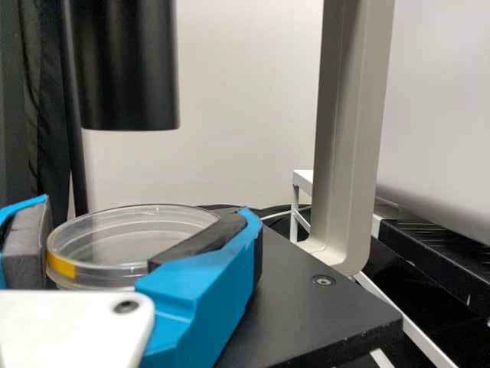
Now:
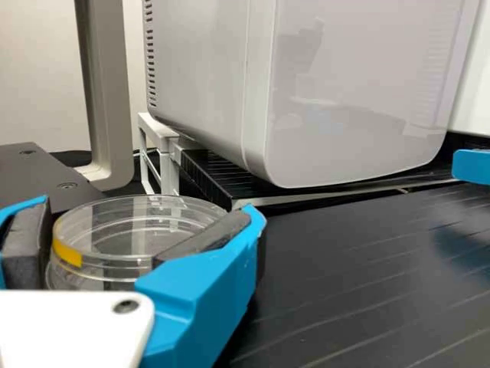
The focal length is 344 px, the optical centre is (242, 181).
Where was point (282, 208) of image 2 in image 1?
out of view
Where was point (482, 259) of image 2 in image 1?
out of view
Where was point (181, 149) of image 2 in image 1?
[380, 218]
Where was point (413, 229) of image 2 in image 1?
out of view
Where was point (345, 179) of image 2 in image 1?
out of view
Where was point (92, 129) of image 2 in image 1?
[321, 199]
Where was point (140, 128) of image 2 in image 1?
[294, 184]
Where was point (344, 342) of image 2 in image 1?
out of view
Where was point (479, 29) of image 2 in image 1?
out of view
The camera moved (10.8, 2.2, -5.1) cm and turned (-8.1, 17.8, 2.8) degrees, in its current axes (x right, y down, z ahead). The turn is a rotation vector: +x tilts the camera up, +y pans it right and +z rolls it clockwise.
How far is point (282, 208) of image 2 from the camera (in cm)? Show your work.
In image 1: out of view, so can't triangulate
Estimated depth ~ 32.4 cm
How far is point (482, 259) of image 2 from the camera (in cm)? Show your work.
In image 1: out of view, so can't triangulate
Estimated depth ~ 21.2 cm
